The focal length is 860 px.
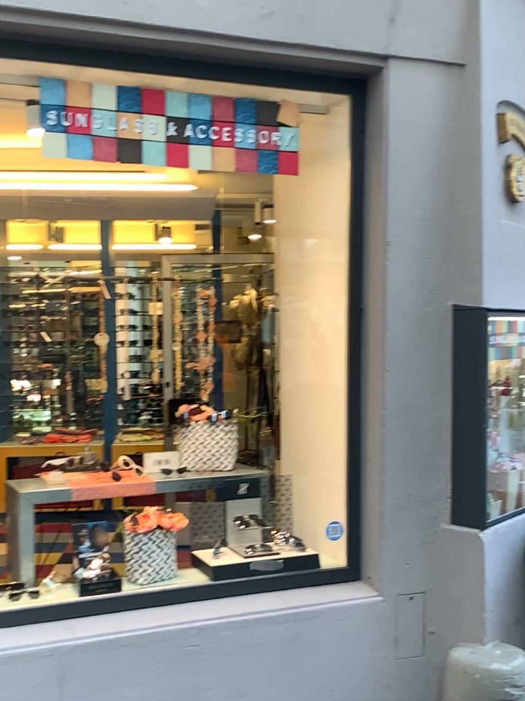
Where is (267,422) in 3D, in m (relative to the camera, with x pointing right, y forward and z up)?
(0.03, 4.47, -0.37)

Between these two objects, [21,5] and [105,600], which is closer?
[21,5]

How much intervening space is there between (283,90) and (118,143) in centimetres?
80

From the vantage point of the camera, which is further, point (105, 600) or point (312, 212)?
point (312, 212)

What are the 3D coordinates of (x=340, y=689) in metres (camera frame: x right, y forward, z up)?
(0.34, 3.72, -1.48)

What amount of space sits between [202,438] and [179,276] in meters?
0.79

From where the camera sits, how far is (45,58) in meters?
3.26

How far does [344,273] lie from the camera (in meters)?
3.87

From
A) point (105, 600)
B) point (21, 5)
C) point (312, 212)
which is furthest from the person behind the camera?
point (312, 212)

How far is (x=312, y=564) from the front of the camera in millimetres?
3922

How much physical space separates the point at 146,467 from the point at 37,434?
54 centimetres

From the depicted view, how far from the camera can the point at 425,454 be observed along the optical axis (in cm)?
384

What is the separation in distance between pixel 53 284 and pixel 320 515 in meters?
1.66

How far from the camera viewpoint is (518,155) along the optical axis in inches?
163

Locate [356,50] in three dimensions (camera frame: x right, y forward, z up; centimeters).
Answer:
(38, 361, 123)

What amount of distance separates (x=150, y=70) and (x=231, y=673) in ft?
8.07

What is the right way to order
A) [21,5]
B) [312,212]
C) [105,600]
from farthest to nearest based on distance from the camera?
[312,212], [105,600], [21,5]

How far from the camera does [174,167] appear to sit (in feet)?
11.6

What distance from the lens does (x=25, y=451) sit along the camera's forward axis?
151 inches

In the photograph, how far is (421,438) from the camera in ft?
12.6

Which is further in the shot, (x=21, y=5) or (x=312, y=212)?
(x=312, y=212)

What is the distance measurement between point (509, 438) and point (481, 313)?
30.7 inches

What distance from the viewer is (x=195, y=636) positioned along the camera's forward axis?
343 centimetres
